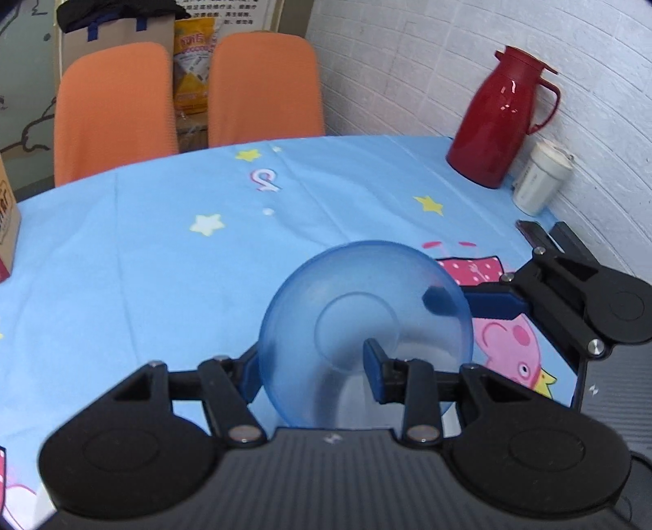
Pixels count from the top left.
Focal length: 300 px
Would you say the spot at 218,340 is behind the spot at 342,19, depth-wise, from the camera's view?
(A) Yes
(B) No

(B) No

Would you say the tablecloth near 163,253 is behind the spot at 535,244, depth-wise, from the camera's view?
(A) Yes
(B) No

(B) No

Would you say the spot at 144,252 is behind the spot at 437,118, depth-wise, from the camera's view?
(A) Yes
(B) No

(B) No

